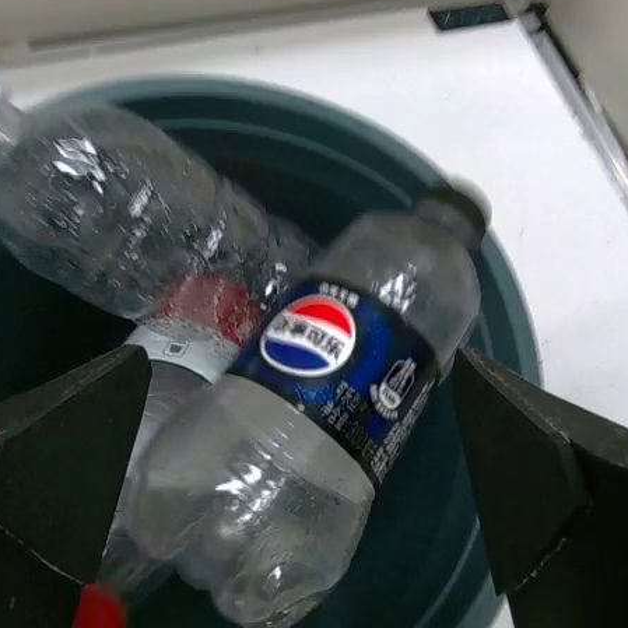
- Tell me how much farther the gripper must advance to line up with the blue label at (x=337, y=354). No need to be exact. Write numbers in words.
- eleven millimetres
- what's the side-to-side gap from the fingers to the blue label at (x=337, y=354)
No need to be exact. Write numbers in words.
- twelve millimetres right
